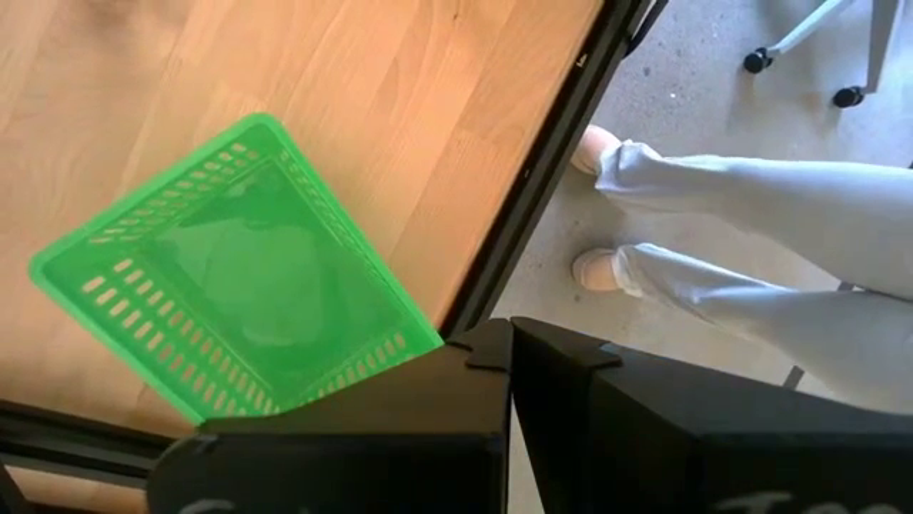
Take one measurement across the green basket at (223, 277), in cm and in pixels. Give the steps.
Actual size: about 11.2 cm
Edges: (140, 374), (348, 217)
Size in the image = sqrt((348 - 140)^2 + (374 - 217)^2) = 261 px
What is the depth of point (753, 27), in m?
1.326
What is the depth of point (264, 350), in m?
0.277
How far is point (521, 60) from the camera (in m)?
0.286
